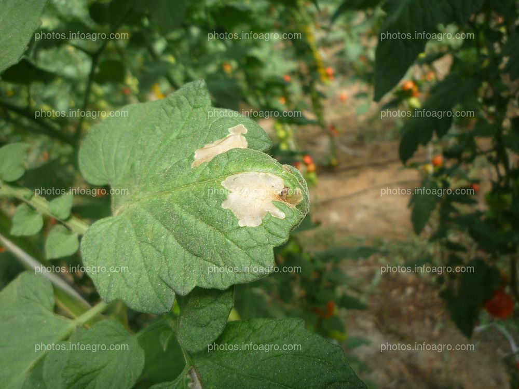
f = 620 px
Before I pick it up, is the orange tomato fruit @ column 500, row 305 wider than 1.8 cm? Yes.
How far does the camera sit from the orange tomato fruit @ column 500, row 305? Approximately 69 cm.
